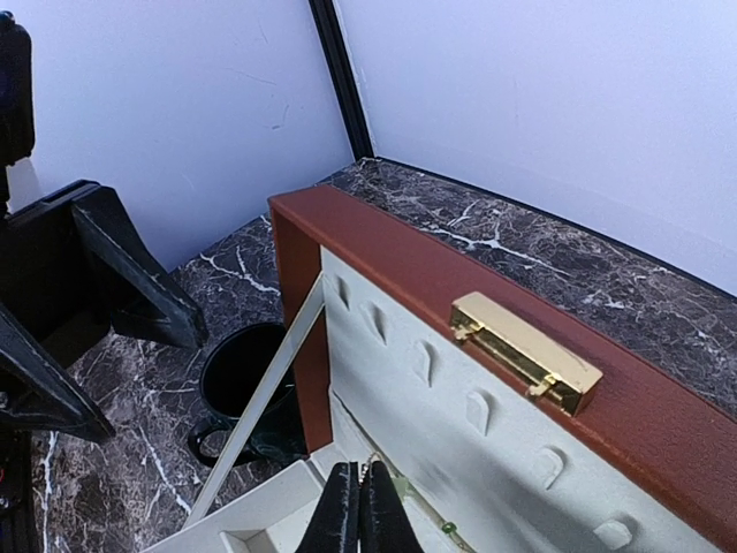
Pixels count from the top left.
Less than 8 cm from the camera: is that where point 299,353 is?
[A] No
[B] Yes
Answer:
[A]
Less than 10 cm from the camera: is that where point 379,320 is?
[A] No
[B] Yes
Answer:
[A]
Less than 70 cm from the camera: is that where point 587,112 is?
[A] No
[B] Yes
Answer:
[B]
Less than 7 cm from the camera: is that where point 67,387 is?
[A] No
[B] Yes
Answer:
[A]
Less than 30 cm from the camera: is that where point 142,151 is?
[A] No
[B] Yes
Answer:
[A]
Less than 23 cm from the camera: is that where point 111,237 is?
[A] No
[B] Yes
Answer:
[B]
